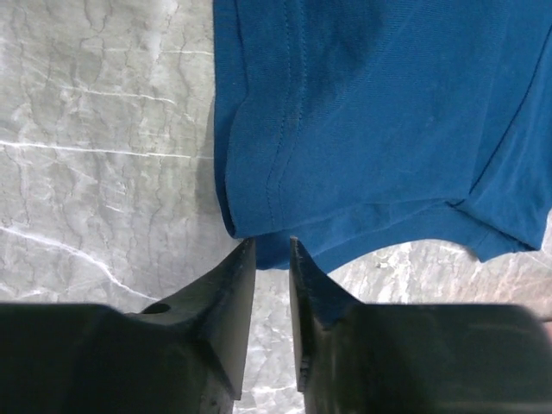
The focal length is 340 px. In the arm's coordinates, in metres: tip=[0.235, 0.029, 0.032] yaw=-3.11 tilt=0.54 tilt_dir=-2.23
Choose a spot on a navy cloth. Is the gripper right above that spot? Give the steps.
Navy cloth: at (380, 122)
Spot straight below the gripper: (266, 239)
Error right in the image ~ 0.059 m
Error up in the image ~ 0.047 m
Image right, in the arm's axes = (cos(yaw), sin(yaw)) = (cos(-3.11), sin(-3.11)) = (-1.000, -0.032)
Image up, in the arm's axes = (-sin(yaw), cos(yaw)) = (0.032, -1.000)
Move = error right * image right + error up * image up = 0.059 * (-1.000, -0.032) + 0.047 * (0.032, -1.000) = (-0.057, -0.049) m
New position = tip + move = (0.235, 0.029) + (-0.057, -0.049) = (0.178, -0.020) m
Distance to move = sqrt((-0.057)**2 + (-0.049)**2) = 0.075 m
Lined up (within 0.02 m)? 0.075 >= 0.02, so no
